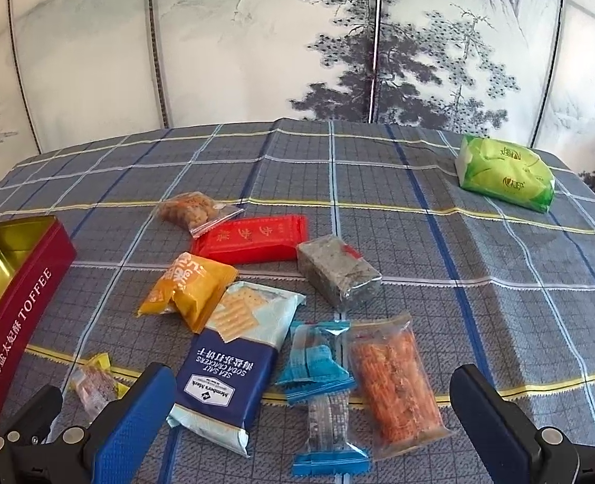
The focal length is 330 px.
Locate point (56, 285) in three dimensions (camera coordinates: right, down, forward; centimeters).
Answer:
(-25.0, 3.8, 26.5)

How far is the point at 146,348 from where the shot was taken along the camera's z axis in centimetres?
21.7

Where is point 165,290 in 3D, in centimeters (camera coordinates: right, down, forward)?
(-9.5, 3.3, 21.9)

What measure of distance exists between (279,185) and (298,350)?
0.793 ft

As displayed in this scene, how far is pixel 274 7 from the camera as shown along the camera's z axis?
0.56 m

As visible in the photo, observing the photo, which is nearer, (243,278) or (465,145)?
(243,278)

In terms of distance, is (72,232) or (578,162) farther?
(578,162)

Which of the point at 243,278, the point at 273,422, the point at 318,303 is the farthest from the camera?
the point at 243,278

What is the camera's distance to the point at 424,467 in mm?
146

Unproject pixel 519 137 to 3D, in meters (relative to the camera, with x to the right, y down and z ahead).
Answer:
(0.606, -0.306, 0.714)

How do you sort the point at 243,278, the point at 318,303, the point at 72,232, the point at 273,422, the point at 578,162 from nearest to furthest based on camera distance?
1. the point at 273,422
2. the point at 318,303
3. the point at 243,278
4. the point at 72,232
5. the point at 578,162

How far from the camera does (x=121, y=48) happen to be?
0.61 metres

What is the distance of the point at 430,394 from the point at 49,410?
217 millimetres

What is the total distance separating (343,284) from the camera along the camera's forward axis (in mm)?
229

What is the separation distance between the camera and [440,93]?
2.146 feet

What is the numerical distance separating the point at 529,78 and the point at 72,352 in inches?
39.96

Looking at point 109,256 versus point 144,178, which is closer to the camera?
point 109,256

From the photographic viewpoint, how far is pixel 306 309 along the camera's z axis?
245 mm

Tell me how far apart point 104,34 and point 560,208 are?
1009mm

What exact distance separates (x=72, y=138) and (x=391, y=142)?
0.87 m

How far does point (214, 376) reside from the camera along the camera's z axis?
18.4 centimetres

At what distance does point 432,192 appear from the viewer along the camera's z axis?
1.233ft

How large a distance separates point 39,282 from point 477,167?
0.51m
